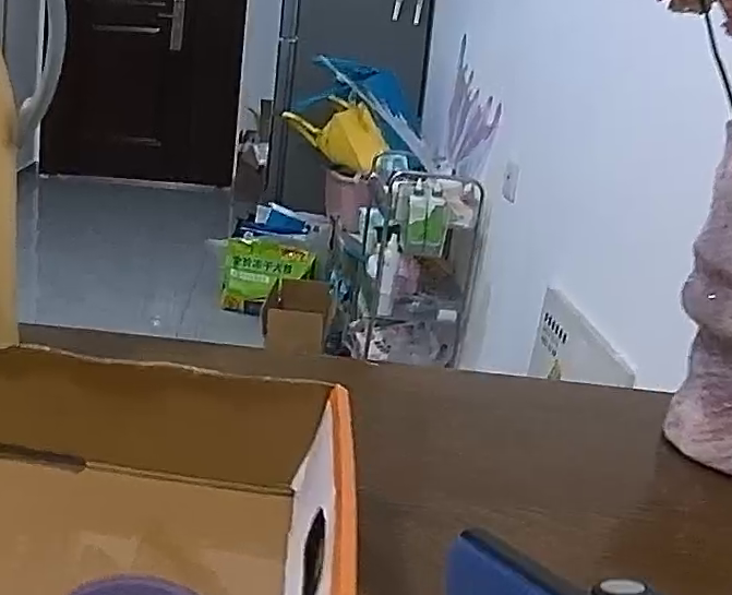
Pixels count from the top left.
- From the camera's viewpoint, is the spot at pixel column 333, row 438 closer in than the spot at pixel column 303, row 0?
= yes
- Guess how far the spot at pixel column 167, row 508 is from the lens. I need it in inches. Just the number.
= 16.0
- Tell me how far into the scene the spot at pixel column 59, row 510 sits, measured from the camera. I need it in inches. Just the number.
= 15.1
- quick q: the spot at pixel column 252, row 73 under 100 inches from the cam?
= no
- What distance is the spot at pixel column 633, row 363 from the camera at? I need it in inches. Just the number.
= 47.8
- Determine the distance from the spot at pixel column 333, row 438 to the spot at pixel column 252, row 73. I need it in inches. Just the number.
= 174.5
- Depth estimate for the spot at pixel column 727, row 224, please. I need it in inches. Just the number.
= 20.9
